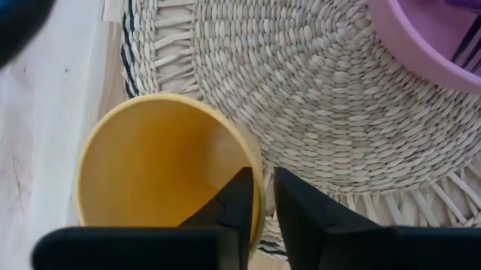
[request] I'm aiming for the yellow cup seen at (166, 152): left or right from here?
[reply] Left.
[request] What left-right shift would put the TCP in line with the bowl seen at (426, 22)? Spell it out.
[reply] Twelve centimetres to the right.
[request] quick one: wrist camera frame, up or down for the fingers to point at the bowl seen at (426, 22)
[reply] Up.
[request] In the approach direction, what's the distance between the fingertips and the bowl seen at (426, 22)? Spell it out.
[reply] Nine centimetres.
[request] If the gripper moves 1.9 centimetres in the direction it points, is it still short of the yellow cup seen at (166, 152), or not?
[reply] Yes.
